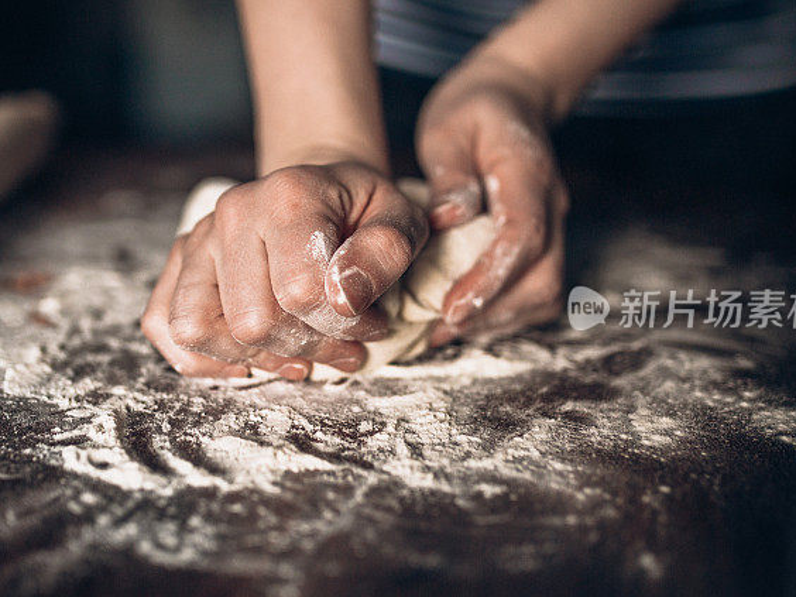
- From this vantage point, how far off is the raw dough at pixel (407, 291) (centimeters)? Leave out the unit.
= 33.9
